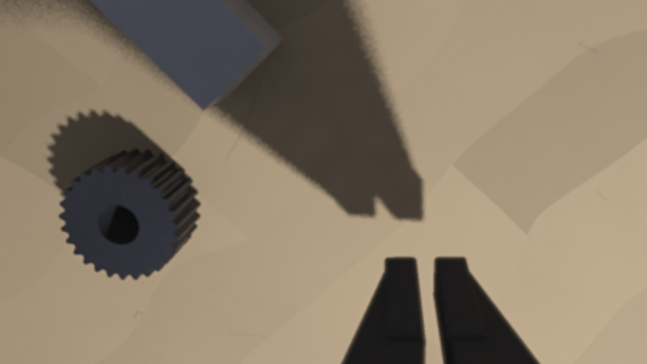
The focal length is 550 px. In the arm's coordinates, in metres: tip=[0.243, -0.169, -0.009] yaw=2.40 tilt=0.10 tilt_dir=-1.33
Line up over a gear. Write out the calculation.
Gear: pixel (117, 226)
Going straight down, the gripper lands at: (425, 241)
Offset right in the image ~ -0.080 m
Offset up in the image ~ 0.005 m
Image right, in the arm's axes = (cos(yaw), sin(yaw)) = (cos(2.40), sin(2.40)) = (-0.737, 0.675)
Image up, in the arm's axes = (-sin(yaw), cos(yaw)) = (-0.675, -0.737)
Move = offset right * image right + offset up * image up = -0.080 * (-0.737, 0.675) + 0.005 * (-0.675, -0.737) = (0.056, -0.058) m
New position = tip + move = (0.243, -0.169) + (0.056, -0.058) = (0.299, -0.227) m
Length of the move = sqrt(0.056**2 + (-0.058)**2) = 0.081 m
Already lined up (within 0.02 m)? 0.081 >= 0.02, so no
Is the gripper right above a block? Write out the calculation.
Block: pixel (185, 16)
Going straight down, the gripper lands at: (425, 241)
Offset right in the image ~ -0.053 m
Offset up in the image ~ 0.060 m
Image right, in the arm's axes = (cos(yaw), sin(yaw)) = (cos(2.40), sin(2.40)) = (-0.737, 0.675)
Image up, in the arm's axes = (-sin(yaw), cos(yaw)) = (-0.675, -0.737)
Move = offset right * image right + offset up * image up = -0.053 * (-0.737, 0.675) + 0.060 * (-0.675, -0.737) = (-0.001, -0.080) m
New position = tip + move = (0.243, -0.169) + (-0.001, -0.080) = (0.242, -0.249) m
Length of the move = sqrt((-0.001)**2 + (-0.080)**2) = 0.080 m
Lined up (within 0.02 m)? 0.080 >= 0.02, so no
